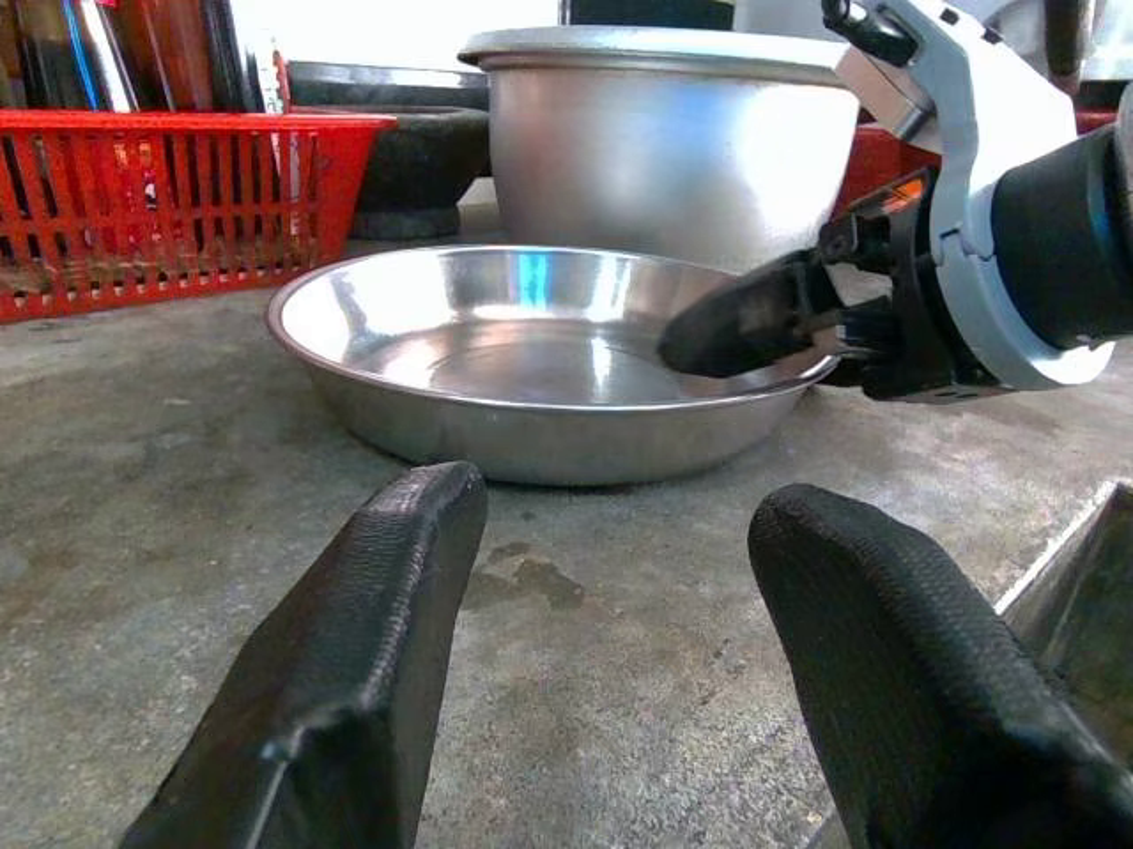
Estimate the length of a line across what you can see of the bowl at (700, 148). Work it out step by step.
True span ~ 18.9 cm
Edges: (491, 131), (844, 161)
Span in the image = sqrt((844 - 491)**2 + (161 - 131)**2) = 354 px
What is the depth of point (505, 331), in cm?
30.7
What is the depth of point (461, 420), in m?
0.18
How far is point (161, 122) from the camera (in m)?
0.30
